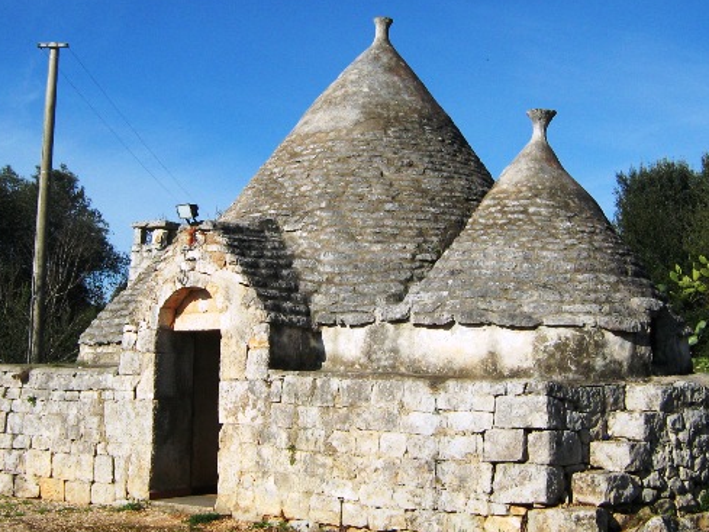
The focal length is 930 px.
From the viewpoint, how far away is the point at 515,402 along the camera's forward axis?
7696mm

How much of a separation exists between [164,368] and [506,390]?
13.4ft

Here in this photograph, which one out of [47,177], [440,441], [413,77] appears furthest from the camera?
[47,177]

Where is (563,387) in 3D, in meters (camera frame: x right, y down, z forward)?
(1.72, 1.01, 7.72)

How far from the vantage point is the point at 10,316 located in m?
19.8

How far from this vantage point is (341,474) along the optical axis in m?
8.46

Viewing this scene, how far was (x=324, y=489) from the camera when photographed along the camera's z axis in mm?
8534

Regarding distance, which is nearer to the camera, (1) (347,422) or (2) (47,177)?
(1) (347,422)

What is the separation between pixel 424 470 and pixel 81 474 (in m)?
4.36

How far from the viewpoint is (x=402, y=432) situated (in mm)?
8197

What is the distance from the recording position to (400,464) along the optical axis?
26.7 feet

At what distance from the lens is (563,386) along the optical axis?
305 inches

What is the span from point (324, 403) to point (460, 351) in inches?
53.4

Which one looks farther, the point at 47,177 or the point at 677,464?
the point at 47,177

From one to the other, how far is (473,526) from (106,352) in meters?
5.67

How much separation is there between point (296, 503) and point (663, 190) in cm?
2264

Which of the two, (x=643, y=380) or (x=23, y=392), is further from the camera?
(x=23, y=392)

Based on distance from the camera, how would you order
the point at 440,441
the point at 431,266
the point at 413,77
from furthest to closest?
the point at 413,77 > the point at 431,266 > the point at 440,441

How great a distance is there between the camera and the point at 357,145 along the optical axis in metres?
10.9

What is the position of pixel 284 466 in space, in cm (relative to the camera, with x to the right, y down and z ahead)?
(-66, 190, 881)

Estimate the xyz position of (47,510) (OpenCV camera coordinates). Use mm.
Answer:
(-3336, 2660, 10002)

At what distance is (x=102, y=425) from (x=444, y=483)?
425cm

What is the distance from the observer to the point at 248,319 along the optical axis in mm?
9213
